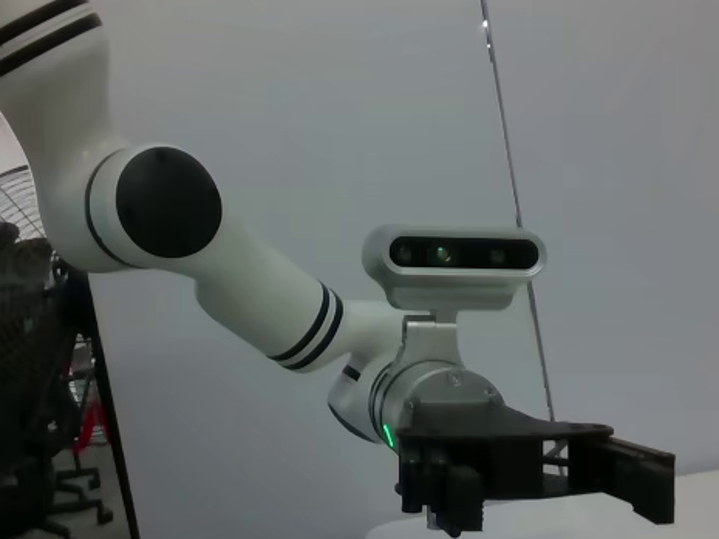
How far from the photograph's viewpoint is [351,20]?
34.33 inches

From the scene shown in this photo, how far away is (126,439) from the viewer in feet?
3.09

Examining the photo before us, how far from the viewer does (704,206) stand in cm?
86.5

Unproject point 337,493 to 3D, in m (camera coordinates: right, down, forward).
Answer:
(-0.022, 0.226, 0.937)

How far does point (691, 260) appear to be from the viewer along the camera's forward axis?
2.858ft

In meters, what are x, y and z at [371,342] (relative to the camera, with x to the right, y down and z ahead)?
(0.008, 0.047, 0.608)

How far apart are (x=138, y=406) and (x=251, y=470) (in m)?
0.13

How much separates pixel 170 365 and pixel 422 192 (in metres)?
0.30

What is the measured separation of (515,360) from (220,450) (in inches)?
12.10

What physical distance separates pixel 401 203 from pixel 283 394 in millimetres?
224

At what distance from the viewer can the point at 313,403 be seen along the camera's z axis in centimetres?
92.8

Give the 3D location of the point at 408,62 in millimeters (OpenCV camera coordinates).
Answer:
(46, -192, 872)

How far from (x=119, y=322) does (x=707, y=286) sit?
0.57m

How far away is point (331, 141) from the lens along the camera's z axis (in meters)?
0.88

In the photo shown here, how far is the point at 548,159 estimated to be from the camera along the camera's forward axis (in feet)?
2.85

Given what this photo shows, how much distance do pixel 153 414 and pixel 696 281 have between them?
21.30 inches

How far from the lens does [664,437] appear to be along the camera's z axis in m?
0.90

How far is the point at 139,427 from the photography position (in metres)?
0.94
